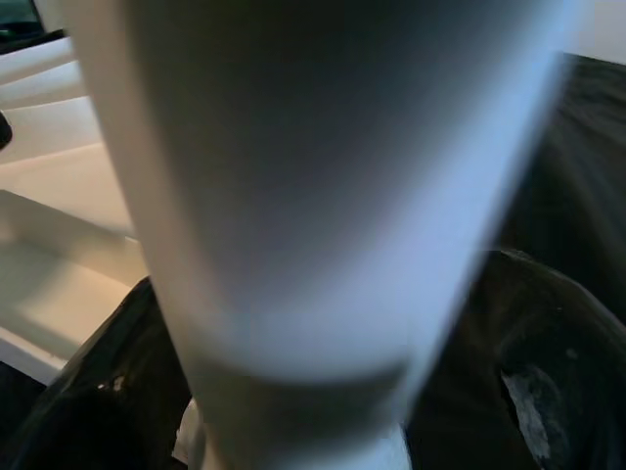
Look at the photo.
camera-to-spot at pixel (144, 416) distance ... 6.3 cm
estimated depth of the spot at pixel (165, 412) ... 6.6 cm
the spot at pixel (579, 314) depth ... 6.4 cm
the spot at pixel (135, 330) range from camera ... 6.5 cm
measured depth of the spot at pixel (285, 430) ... 6.2 cm
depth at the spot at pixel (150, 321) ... 6.6 cm
